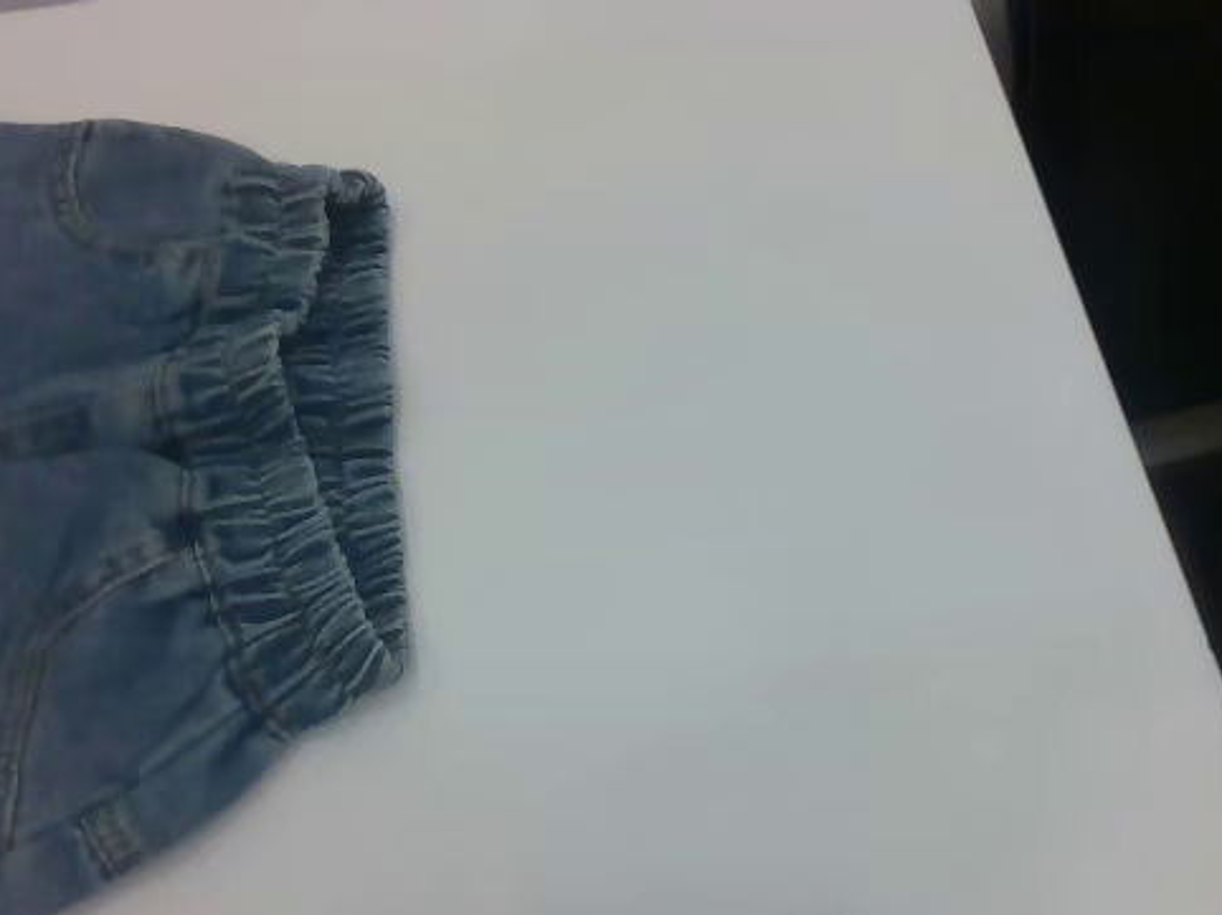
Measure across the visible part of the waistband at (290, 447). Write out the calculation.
Real size ≈ 7.1 cm
Edges: (178, 453), (391, 442)
Apparent size = √((391 − 178)² + (453 − 442)²) = 213 px
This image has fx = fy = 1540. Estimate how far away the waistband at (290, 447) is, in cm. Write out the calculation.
Distance from the camera = focal length × real size / apparent size = 1540 × 7.1 / 213 = 51.3 cm
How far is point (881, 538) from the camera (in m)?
0.514
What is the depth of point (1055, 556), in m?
0.506
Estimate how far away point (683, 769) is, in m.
0.472
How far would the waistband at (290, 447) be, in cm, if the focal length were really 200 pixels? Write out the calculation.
Distance from the camera = focal length × real size / apparent size = 200 × 7.1 / 213 = 6.7 cm
